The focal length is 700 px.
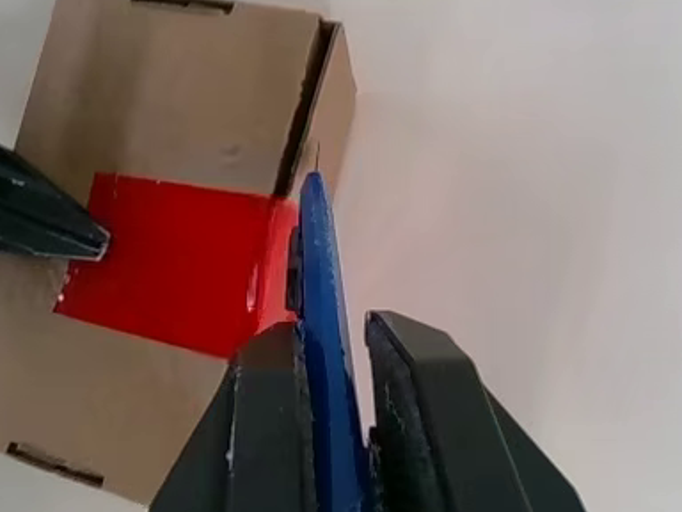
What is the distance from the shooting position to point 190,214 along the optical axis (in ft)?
0.63

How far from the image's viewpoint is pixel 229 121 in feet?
0.64

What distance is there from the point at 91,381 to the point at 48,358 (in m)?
0.01

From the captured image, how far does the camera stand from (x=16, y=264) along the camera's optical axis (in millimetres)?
198

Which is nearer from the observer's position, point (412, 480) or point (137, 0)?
point (412, 480)

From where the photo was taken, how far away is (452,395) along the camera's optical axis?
73mm

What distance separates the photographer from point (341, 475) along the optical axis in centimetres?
7.0

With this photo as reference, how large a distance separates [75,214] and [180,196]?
2.9 cm

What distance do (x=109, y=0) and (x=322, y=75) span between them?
72 millimetres

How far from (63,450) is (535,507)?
0.16m

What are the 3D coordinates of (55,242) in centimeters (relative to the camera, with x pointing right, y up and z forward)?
(-7.7, 0.4, 18.5)

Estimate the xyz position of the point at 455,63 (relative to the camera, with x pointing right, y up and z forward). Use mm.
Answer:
(42, 72, 266)

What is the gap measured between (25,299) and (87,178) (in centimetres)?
3.9

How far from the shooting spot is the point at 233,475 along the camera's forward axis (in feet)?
0.20

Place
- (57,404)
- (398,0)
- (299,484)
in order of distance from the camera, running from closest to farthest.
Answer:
(299,484), (57,404), (398,0)

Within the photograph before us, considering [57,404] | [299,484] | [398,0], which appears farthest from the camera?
[398,0]

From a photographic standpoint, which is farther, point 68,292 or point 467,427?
point 68,292

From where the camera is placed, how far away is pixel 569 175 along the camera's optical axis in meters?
0.25

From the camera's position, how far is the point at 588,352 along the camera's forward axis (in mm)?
241

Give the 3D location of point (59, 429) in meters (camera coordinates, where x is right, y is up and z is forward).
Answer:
(-0.078, -0.047, 0.187)

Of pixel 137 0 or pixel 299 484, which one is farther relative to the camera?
pixel 137 0

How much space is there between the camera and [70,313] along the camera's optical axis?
194 mm
